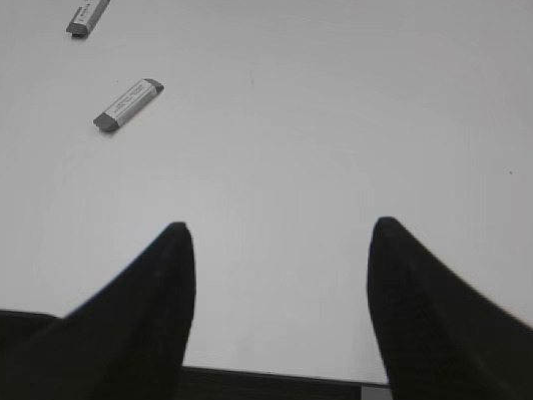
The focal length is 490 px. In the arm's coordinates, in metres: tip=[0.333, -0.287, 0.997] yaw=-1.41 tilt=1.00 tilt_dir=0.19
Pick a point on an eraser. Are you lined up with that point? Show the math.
Eraser: at (89, 13)
Spot straight below the gripper: (295, 391)
Error right in the image: about -0.181 m
Error up in the image: about 0.320 m
Image right, in the arm's axes = (cos(yaw), sin(yaw)) = (cos(-1.41), sin(-1.41)) = (0.160, -0.987)
Image up, in the arm's axes = (-sin(yaw), cos(yaw)) = (0.987, 0.160)
Move = error right * image right + error up * image up = -0.181 * (0.160, -0.987) + 0.320 * (0.987, 0.160) = (0.287, 0.230) m
Goal = tip + move = (0.333, -0.287) + (0.287, 0.230) = (0.620, -0.057) m
Distance to move = sqrt(0.287^2 + 0.230^2) = 0.368 m
Lined up (within 0.02 m)? 0.368 >= 0.02, so no
